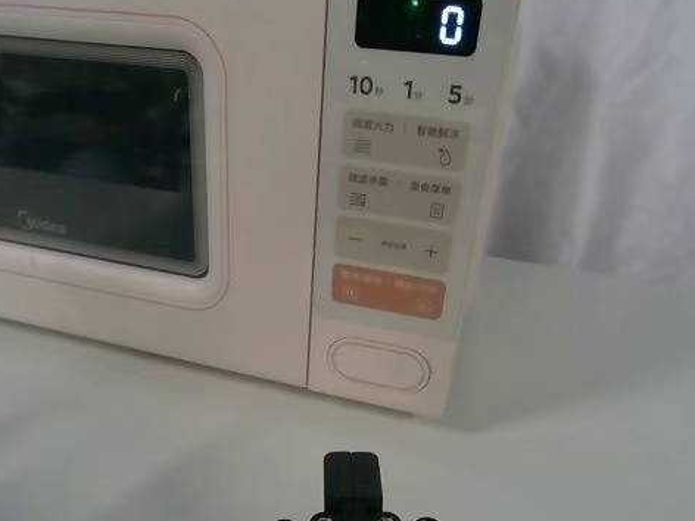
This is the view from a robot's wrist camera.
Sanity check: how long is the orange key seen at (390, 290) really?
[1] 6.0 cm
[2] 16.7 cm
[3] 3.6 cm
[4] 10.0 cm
1
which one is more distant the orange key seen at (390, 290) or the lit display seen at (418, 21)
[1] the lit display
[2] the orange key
2
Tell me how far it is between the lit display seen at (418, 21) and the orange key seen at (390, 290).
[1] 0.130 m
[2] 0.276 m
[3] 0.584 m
1
